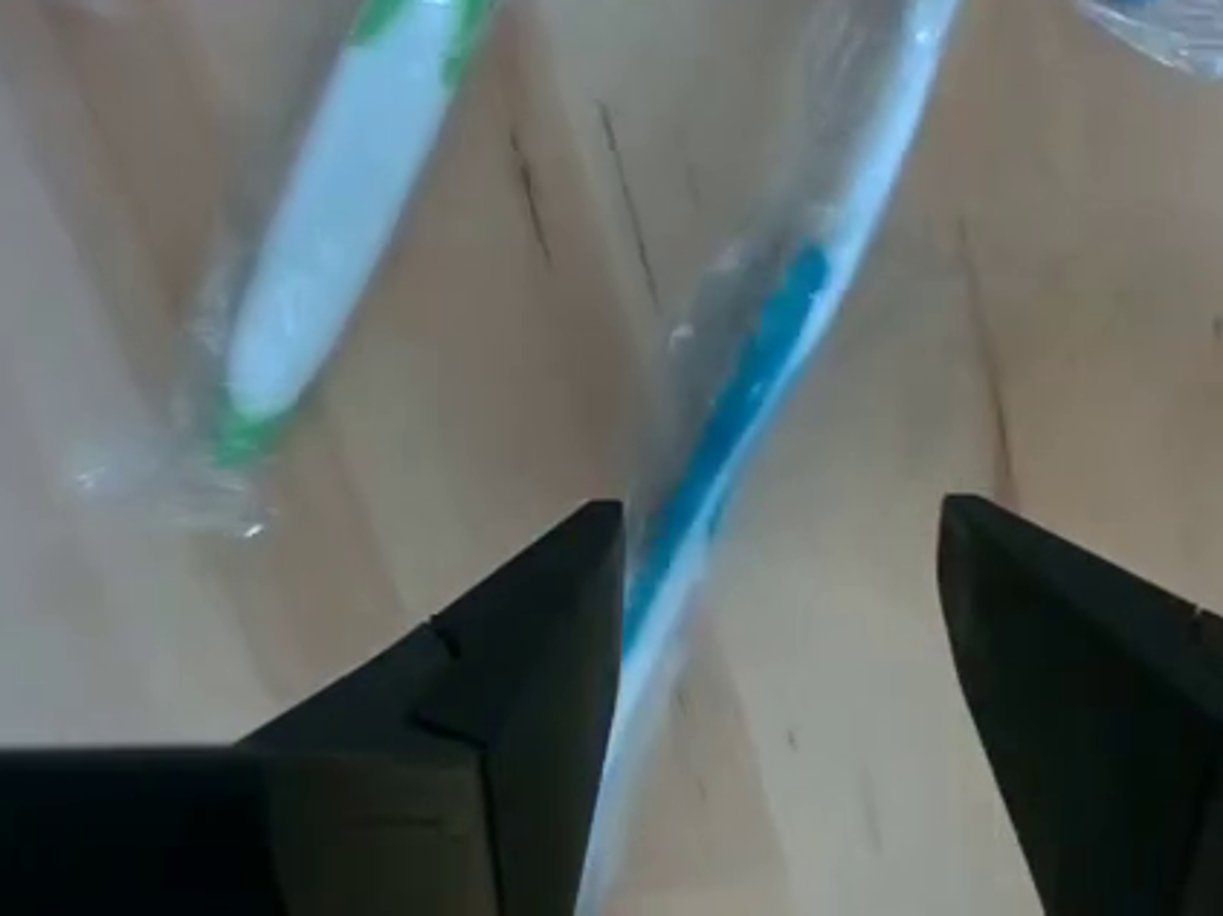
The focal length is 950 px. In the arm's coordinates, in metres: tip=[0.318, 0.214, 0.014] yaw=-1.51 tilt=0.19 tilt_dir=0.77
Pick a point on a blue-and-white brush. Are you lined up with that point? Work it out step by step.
Blue-and-white brush: at (760, 369)
Going straight down, the gripper lands at: (806, 483)
Error right in the image ≈ -0.006 m
Error up in the image ≈ 0.016 m
Image right, in the arm's axes = (cos(yaw), sin(yaw)) = (cos(-1.51), sin(-1.51)) = (0.061, -0.998)
Image up, in the arm's axes = (-sin(yaw), cos(yaw)) = (0.998, 0.061)
Move = error right · image right + error up · image up = -0.006 · (0.061, -0.998) + 0.016 · (0.998, 0.061) = (0.016, 0.007) m
Target = tip + move = (0.318, 0.214) + (0.016, 0.007) = (0.334, 0.221) m
Length of the move = √(0.016² + 0.007²) = 0.017 m
Lined up (within 0.02 m)? 0.017 < 0.02, so yes
